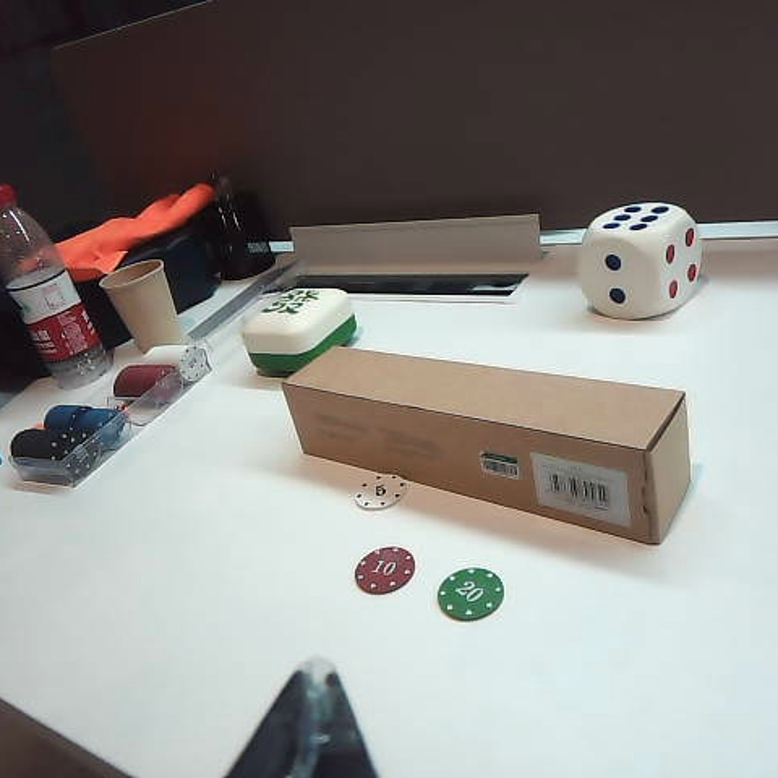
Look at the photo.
> What width must the gripper clear to close on the green chip at [470, 592] in cm?
3.8 centimetres
> How much is the width of the brown rectangular box in cm?
9.0 centimetres
> Based on this photo, what's the distance between the large white die at [637, 258] and the brown rectangular box at [491, 435] in cm?
26.1 centimetres
> Between the large white die and the dark red chip at [386, 568], which is at greater depth?
the large white die
> how wide would u say the large white die is
Answer in cm.
10.9 centimetres
> How long is the brown rectangular box at its longest point in cm?
29.2 centimetres
> Which is nearer to the camera, would you say: the white chip at [378, 491] or the green chip at [470, 592]?
the green chip
> Range to the white-and-green rounded case in cm?
69.7 centimetres
